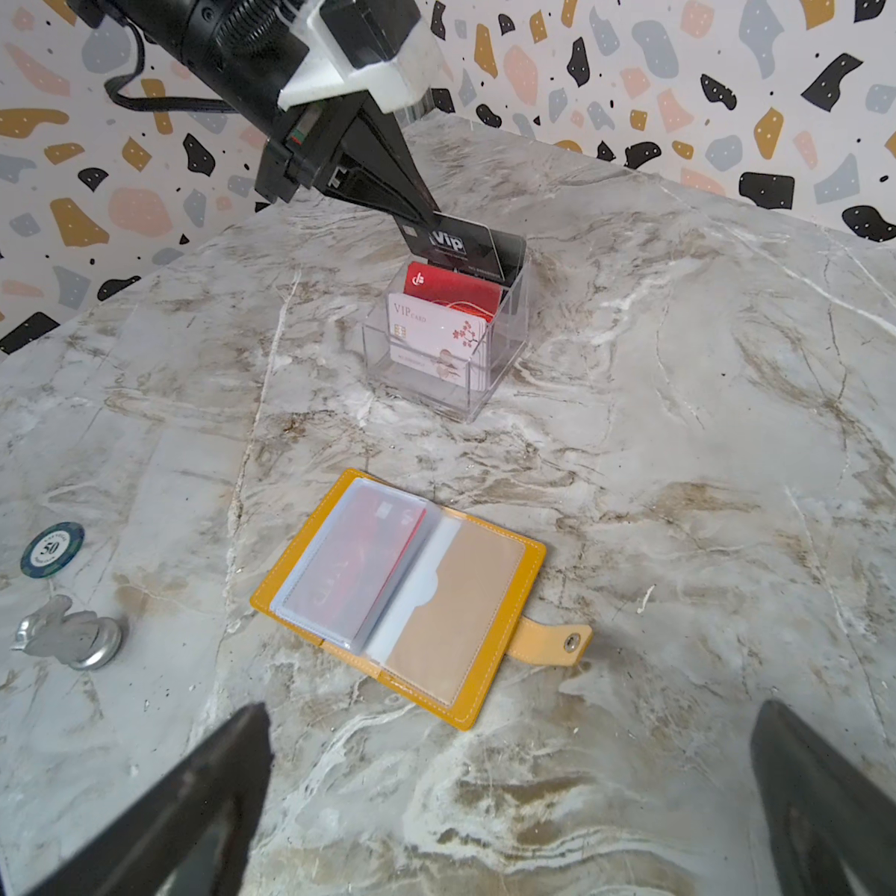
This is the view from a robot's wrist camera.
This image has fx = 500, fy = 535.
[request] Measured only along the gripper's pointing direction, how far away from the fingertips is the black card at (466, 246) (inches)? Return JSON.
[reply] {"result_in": 14.3}
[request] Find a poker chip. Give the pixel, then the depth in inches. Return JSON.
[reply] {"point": [53, 549], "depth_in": 13.9}
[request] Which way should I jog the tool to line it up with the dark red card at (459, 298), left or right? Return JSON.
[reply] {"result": "left"}
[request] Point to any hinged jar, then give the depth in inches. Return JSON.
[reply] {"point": null, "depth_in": null}
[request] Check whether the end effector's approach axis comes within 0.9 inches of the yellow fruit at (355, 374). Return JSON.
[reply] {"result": null}
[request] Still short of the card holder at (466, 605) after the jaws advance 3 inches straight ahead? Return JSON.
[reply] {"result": true}
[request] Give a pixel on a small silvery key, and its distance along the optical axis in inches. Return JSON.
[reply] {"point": null, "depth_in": null}
